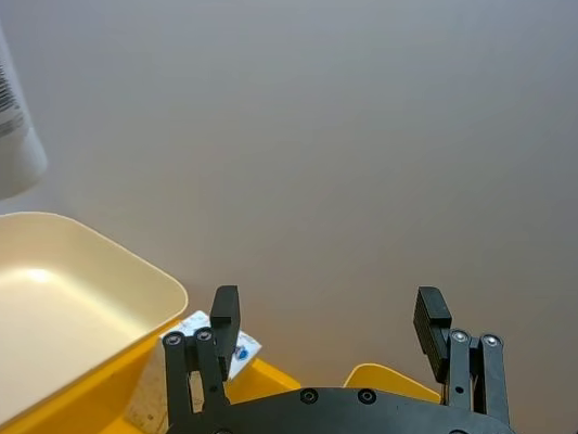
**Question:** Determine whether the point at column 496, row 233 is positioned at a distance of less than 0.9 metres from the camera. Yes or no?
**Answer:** Yes

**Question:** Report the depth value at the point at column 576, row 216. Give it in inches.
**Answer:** The camera is 13 inches from the point at column 576, row 216.

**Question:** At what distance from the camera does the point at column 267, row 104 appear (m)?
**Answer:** It's roughly 0.41 metres from the lens.

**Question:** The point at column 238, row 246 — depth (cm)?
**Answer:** Maybe 45 centimetres.

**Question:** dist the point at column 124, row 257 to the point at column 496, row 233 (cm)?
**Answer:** It's about 40 centimetres.

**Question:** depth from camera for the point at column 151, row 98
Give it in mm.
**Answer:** Maybe 466 millimetres.

